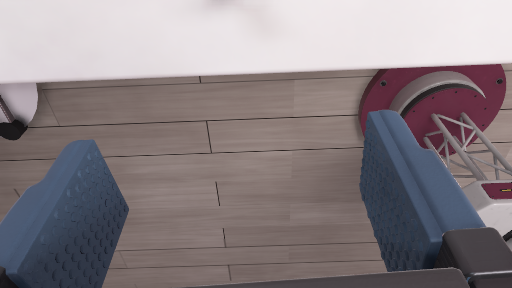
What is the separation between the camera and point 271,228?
1.927 metres

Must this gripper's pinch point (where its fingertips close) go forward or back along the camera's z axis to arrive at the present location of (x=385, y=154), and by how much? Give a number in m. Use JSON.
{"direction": "back", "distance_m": 0.030}

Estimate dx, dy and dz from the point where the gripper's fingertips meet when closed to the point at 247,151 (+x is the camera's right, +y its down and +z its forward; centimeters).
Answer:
(-3.1, 2.6, 145.0)

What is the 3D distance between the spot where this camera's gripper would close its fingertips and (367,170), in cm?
4.8

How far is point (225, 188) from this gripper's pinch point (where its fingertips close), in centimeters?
161.8

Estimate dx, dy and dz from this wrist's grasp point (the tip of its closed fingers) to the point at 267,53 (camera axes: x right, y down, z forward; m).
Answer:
(0.024, -0.135, 0.355)

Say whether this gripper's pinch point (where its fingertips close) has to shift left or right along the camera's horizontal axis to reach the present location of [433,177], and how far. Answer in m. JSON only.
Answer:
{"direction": "right", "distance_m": 0.053}

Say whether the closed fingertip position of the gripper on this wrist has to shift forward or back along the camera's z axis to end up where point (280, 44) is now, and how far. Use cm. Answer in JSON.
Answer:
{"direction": "forward", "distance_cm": 34.7}

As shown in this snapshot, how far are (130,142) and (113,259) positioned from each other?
94.5cm

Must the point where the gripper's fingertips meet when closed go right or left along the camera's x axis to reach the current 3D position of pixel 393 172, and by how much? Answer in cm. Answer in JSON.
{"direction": "right", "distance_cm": 4.6}

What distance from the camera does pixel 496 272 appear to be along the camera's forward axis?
6.7 centimetres

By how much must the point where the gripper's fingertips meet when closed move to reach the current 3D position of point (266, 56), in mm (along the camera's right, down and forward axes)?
(23, -132, 358)

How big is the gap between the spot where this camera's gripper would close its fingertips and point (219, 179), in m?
1.576

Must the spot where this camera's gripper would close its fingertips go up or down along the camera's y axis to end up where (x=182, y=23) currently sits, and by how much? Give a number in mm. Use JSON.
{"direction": "up", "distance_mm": 168}

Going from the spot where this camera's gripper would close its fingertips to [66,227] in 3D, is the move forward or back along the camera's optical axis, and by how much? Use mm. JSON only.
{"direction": "back", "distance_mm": 30}

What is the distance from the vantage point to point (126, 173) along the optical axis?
1657 millimetres

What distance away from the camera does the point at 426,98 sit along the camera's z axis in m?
1.231

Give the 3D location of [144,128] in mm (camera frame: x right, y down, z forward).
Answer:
(-481, -67, 1495)

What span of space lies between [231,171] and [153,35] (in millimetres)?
1221

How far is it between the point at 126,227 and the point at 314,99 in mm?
1250
